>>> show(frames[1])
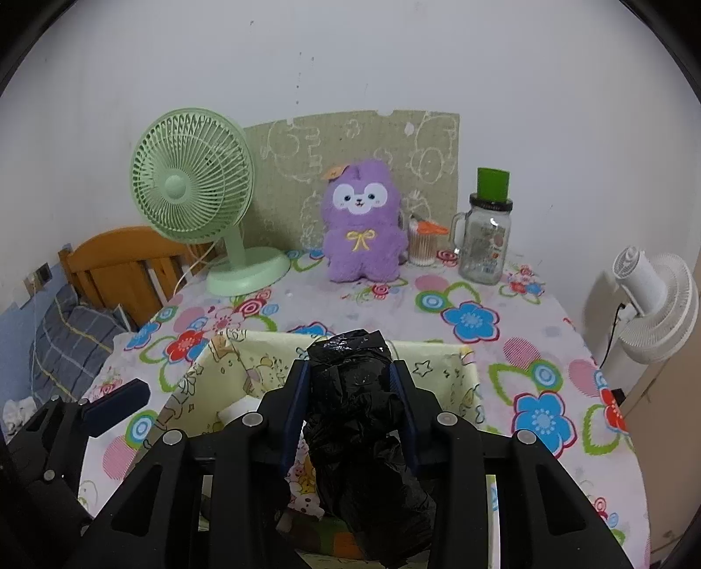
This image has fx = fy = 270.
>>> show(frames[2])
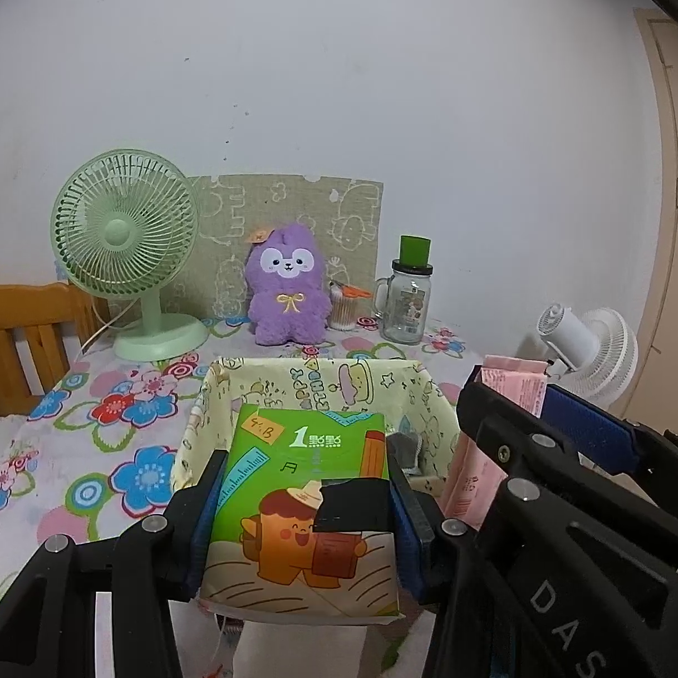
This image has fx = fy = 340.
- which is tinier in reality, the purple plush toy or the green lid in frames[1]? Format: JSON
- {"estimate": "green lid"}
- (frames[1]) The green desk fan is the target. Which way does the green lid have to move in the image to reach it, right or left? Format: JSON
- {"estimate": "left"}
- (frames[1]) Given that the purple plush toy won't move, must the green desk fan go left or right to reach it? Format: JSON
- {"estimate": "right"}
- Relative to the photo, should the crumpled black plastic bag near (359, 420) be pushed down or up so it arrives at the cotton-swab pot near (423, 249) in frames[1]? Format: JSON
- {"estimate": "up"}
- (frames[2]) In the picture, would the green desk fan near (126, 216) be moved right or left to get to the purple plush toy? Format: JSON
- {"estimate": "right"}
